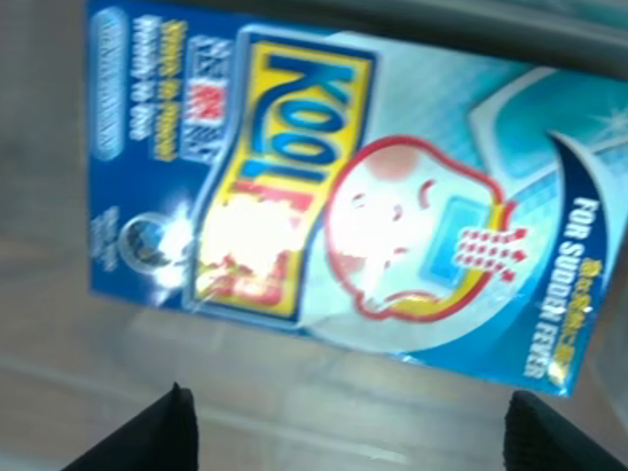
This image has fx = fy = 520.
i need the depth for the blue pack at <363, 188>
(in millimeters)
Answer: The depth is 158 mm.
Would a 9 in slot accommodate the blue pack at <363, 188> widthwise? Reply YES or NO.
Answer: YES
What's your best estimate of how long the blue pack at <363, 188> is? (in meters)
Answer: Around 0.167 m long.
